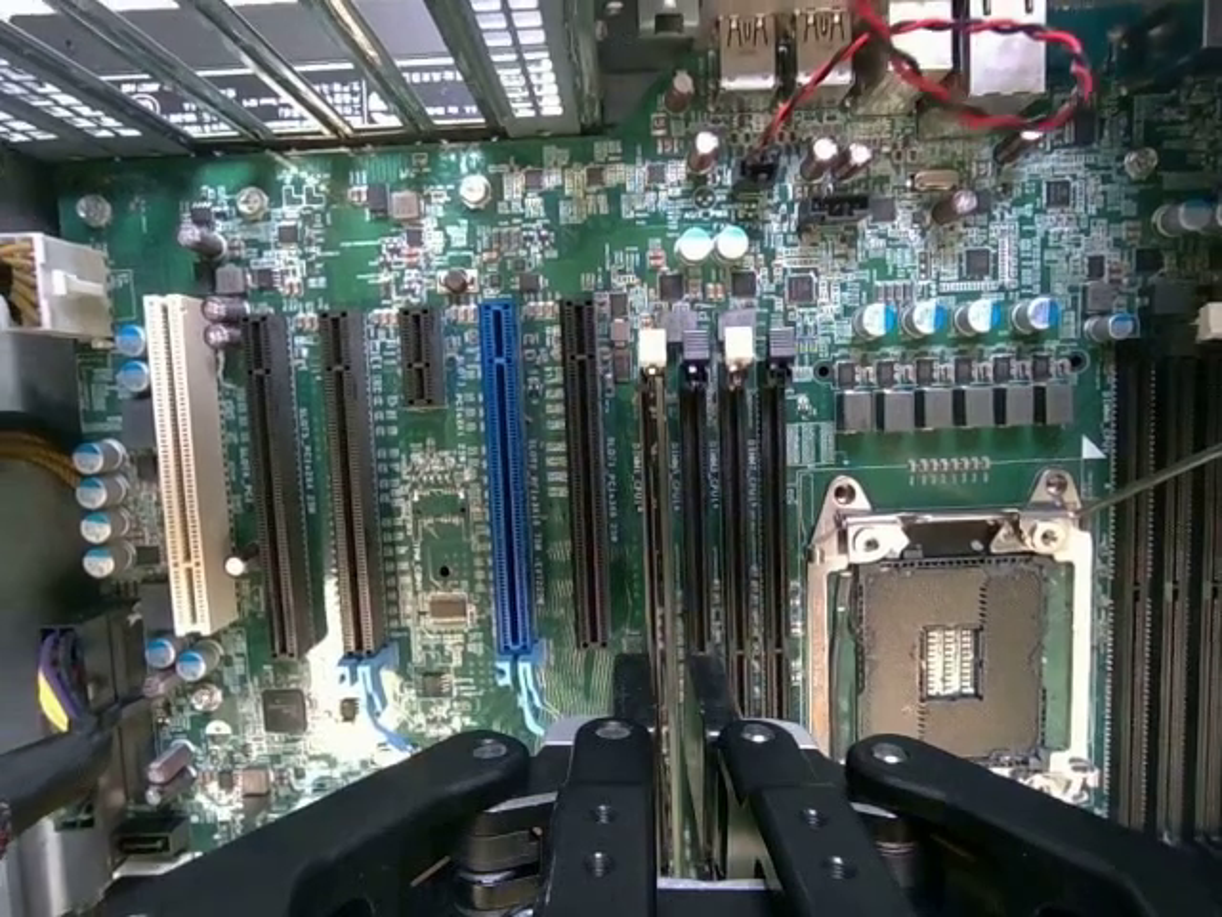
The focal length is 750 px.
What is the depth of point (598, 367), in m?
0.20
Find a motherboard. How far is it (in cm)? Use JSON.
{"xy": [482, 421], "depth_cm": 20.2}
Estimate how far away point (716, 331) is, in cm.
19.8
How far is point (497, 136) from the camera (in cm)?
19.4
